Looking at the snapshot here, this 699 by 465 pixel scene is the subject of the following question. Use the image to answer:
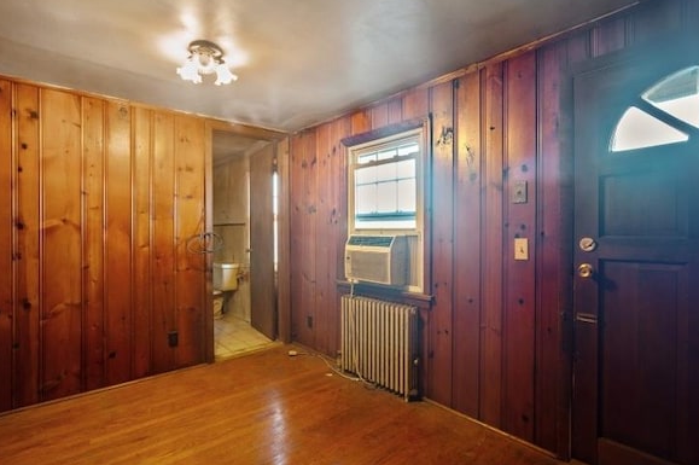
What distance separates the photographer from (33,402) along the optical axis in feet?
7.75

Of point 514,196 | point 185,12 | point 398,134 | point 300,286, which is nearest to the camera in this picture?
point 185,12

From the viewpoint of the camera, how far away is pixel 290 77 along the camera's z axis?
7.92ft

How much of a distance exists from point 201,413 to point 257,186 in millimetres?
2488

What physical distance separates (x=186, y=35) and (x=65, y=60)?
910mm

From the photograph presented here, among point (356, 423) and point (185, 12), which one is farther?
point (356, 423)

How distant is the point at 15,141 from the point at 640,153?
12.1ft

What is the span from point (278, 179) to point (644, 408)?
10.9 ft

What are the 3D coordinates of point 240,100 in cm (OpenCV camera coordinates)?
(-88, -106, 282)

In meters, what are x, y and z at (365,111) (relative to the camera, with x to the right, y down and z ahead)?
(0.13, -1.01, 2.94)

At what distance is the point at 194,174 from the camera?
3.11m

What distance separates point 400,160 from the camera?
8.89 ft

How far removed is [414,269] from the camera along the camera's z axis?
8.45ft

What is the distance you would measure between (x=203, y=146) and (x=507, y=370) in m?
2.98

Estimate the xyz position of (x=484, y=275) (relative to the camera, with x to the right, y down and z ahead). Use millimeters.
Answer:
(833, 271, 2168)

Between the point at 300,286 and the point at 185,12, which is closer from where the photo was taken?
the point at 185,12

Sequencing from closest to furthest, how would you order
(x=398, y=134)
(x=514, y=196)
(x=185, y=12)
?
(x=185, y=12), (x=514, y=196), (x=398, y=134)

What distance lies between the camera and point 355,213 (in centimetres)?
305

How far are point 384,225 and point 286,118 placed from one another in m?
1.43

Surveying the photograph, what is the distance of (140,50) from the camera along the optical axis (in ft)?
6.53

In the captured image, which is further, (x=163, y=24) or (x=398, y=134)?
(x=398, y=134)

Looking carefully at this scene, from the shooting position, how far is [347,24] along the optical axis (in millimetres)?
1785

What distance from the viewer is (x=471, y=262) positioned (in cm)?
223
